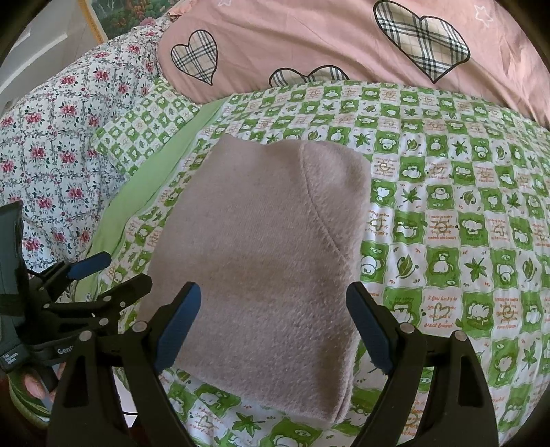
So which is further, the surface at x=163, y=358 or the surface at x=286, y=211?
A. the surface at x=286, y=211
B. the surface at x=163, y=358
A. the surface at x=286, y=211
So which is further, the surface at x=326, y=195 or the surface at x=398, y=132?
A. the surface at x=326, y=195
B. the surface at x=398, y=132
B. the surface at x=398, y=132
So which is further, the surface at x=208, y=80 or the surface at x=416, y=82?
A. the surface at x=208, y=80
B. the surface at x=416, y=82
A. the surface at x=208, y=80
Tell me the distance from the camera to the surface at x=226, y=185.
A. 5cm
B. 11cm
C. 2cm
D. 23cm
D. 23cm
